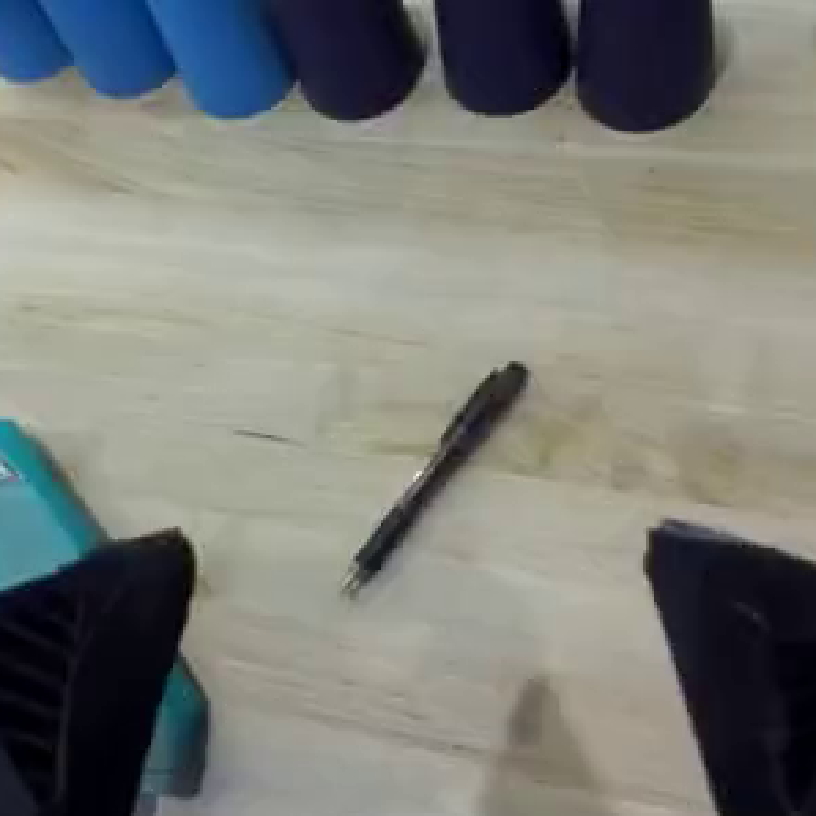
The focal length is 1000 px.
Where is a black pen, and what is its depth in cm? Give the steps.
Location: (491, 401)
Opposite edges: (343, 589), (519, 365)
Apparent size = √((519 − 343)² + (589 − 365)²) = 285 px
True size ≈ 14.0 cm
Distance from the camera = focal length × true size ÷ apparent size = 1000 × 14.0 ÷ 285 = 49.1 cm
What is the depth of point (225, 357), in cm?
54.6
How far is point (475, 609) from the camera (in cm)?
47.2
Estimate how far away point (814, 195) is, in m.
0.50
